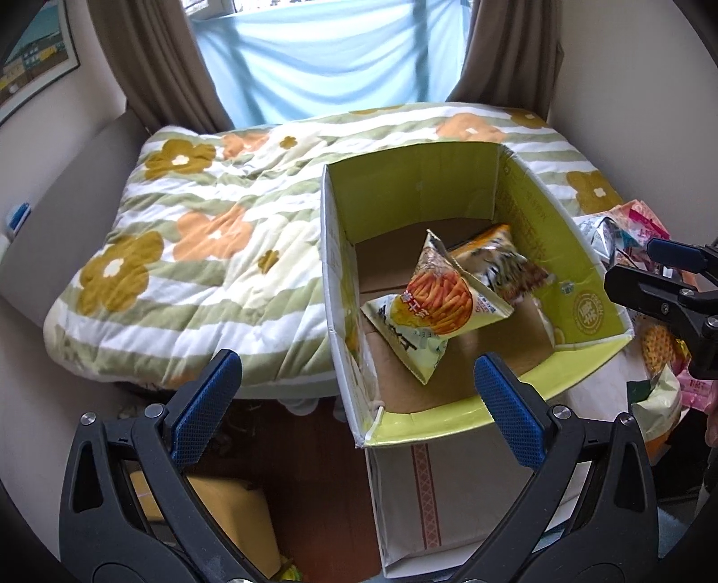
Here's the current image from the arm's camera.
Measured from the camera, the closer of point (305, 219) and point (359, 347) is point (359, 347).
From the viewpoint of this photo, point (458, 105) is 100.8 cm away.
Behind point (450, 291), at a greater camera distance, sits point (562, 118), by 70.2 cm.
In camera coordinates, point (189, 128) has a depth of 102.9 cm.
